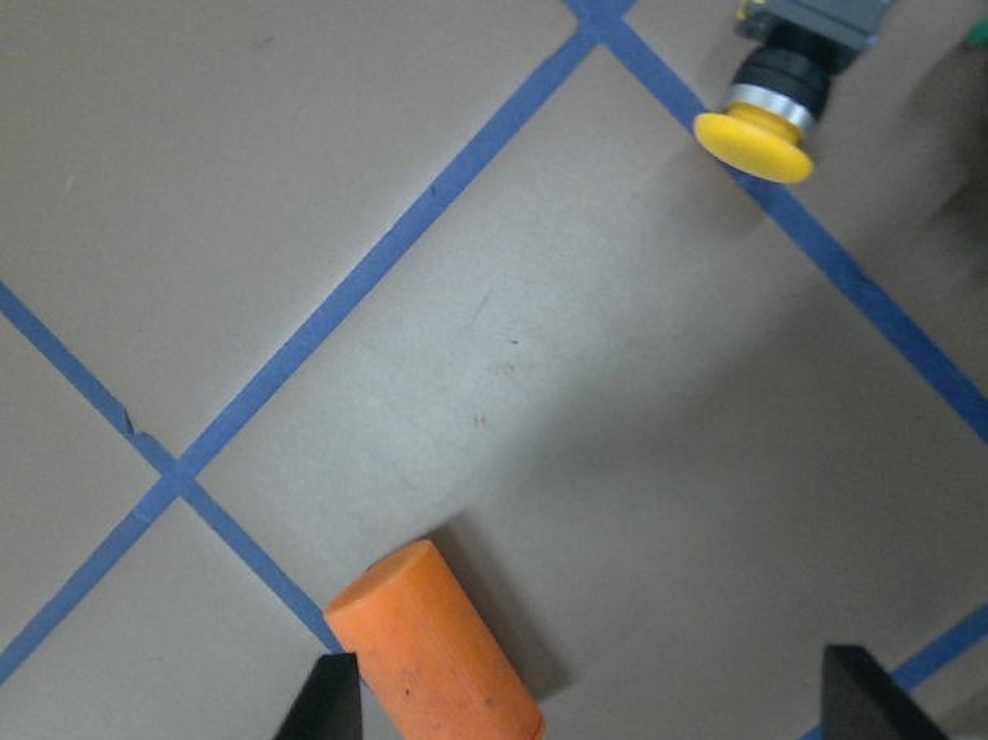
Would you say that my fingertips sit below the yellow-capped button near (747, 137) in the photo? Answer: Yes
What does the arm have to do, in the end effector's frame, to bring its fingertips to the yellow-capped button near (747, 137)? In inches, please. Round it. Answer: 2 inches right, 5 inches up, 3 inches forward
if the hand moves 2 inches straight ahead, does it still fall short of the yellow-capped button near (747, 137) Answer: Yes
